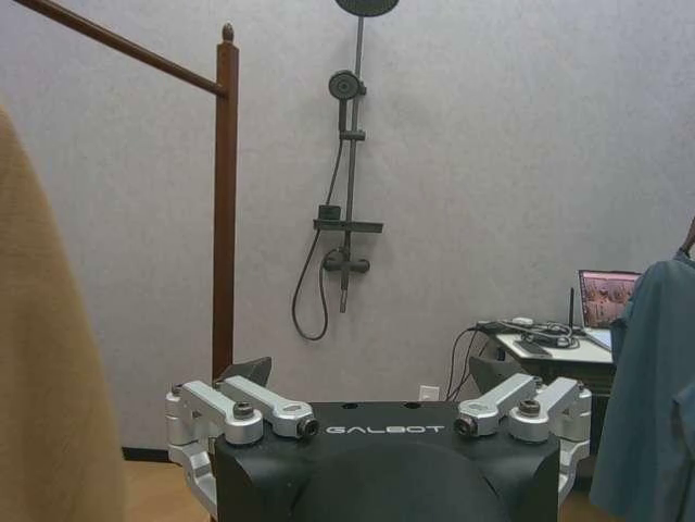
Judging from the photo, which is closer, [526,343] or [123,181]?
[526,343]

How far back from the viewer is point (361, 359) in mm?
1800

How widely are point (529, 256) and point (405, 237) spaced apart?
0.51 metres

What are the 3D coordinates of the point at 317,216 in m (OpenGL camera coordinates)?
(-0.120, 0.191, -1.646)

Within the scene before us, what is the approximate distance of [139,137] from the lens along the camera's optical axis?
1.72 m

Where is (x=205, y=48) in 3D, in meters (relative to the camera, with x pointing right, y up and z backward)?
(-0.567, 0.864, -1.681)

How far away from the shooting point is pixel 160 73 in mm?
1670

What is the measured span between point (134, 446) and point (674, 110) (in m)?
2.64

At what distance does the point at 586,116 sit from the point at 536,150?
0.766 feet

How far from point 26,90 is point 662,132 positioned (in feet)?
8.37

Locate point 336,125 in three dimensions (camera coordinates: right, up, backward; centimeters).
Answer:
(-5.2, 56.3, -170.5)

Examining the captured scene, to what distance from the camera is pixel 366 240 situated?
1751 millimetres

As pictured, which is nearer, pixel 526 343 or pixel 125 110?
pixel 526 343

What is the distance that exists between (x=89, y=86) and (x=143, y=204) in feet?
1.68

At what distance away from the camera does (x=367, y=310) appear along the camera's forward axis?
177.9cm

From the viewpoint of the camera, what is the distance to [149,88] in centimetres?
170.0

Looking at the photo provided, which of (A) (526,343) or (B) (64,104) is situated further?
(B) (64,104)

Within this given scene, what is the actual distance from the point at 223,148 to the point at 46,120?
1.27 meters

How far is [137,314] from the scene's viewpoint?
179.6cm

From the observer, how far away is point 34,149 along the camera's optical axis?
1719mm

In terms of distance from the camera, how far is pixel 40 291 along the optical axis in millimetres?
346
